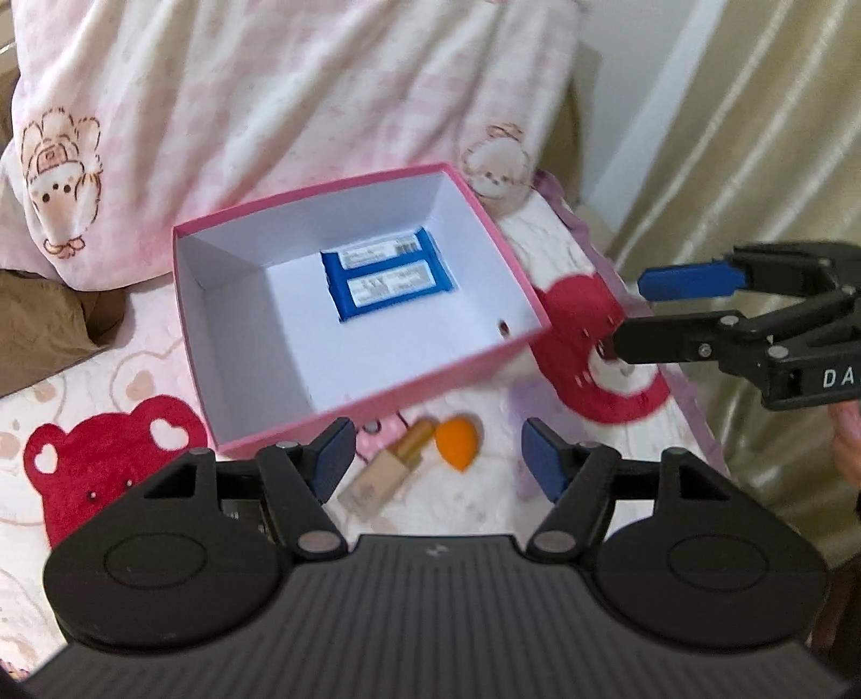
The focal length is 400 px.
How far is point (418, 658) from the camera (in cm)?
3.7
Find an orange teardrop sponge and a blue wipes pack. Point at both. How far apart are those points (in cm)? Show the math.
Orange teardrop sponge: pixel (456, 437), depth ~ 35.4 cm
Blue wipes pack: pixel (381, 272), depth ~ 41.6 cm
Offset in the image plane ~ 17.7 cm
Depth offset = 41.6 - 35.4 = 6.2 cm
Distance = sqrt(offset in the image plane**2 + depth offset**2) = sqrt(17.7**2 + 6.2**2) = 18.8 cm
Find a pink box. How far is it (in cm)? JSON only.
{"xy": [276, 365], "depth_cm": 36.0}
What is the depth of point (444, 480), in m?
0.353
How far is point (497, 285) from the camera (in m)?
0.370
